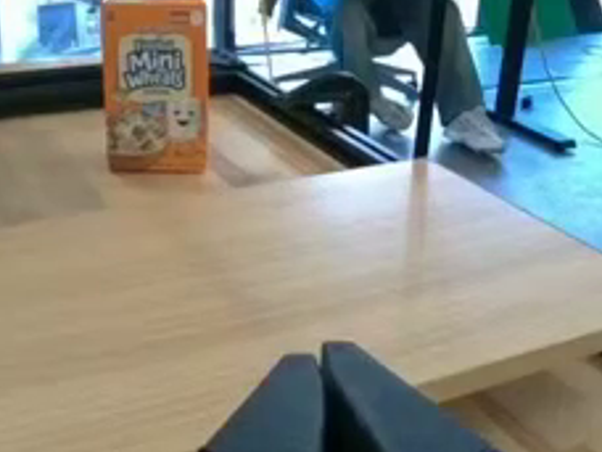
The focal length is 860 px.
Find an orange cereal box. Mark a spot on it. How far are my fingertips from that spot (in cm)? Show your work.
Where the fingertips would meet: pixel (325, 375), depth ≈ 10.9 cm
Orange cereal box: pixel (154, 19), depth ≈ 58.3 cm
Forward = object depth - fingertip depth = 58.3 - 10.9 = 47.4 cm
Right of the fingertips ≈ -7.0 cm
Down from the fingertips ≈ -16.0 cm
Distance = sqrt(forward^2 + right^2 + down^2) = sqrt(47.4^2 + (-7.0)^2 + (-16.0)^2) = 50.5 cm
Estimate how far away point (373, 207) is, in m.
0.468
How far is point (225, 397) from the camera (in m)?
0.310
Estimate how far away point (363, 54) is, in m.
3.479
